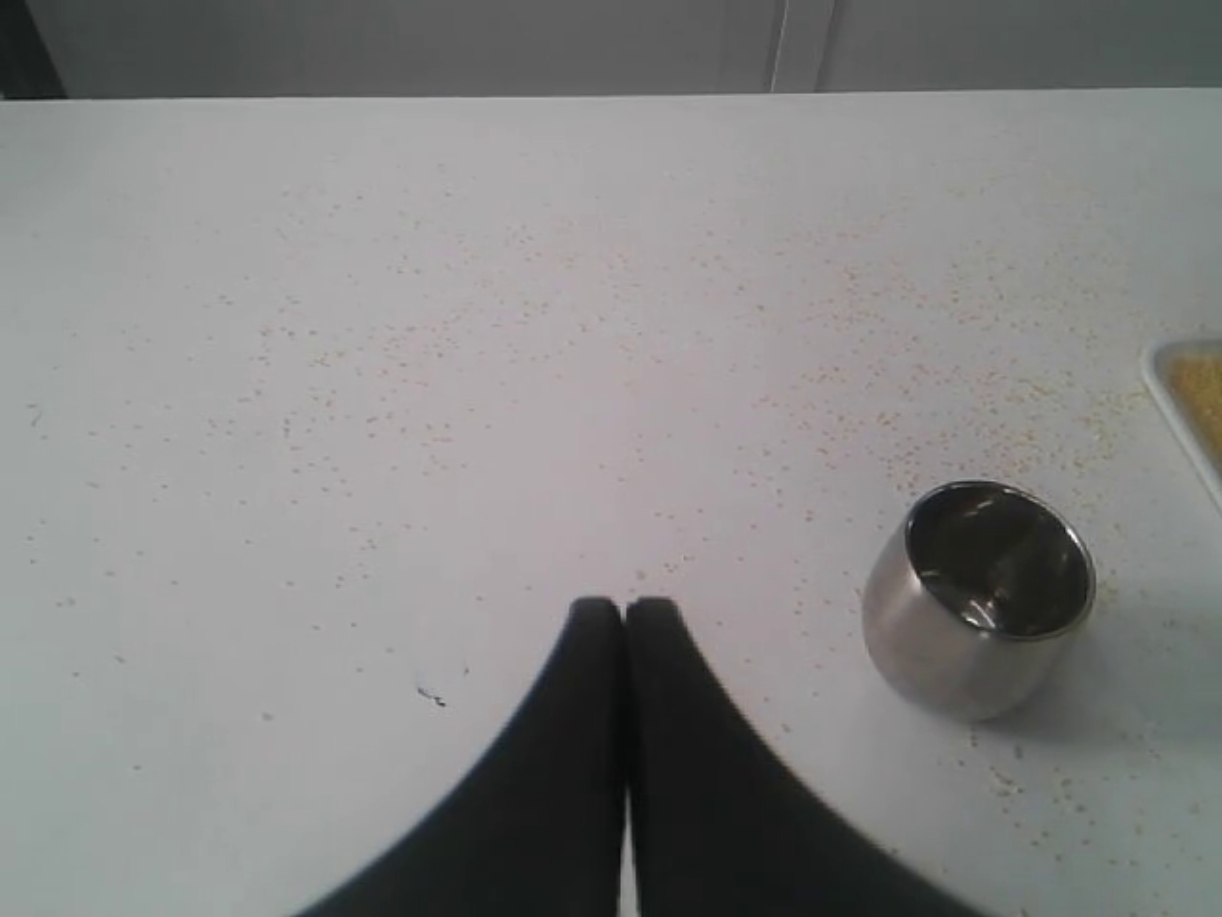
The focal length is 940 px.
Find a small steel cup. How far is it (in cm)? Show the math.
Location: (978, 593)
Edge pixels: (906, 696), (1040, 503)
Size in the image = √((1040 - 906)² + (696 - 503)²) = 235 px
Real size ≈ 9.0 cm
Depth = focal length × real size / size in the image = 940 × 9.0 / 235 = 36.0 cm
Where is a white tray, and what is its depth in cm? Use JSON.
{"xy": [1156, 358], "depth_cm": 49.7}
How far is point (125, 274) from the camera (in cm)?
53.6
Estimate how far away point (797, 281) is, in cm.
54.4
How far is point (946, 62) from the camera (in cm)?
107.4
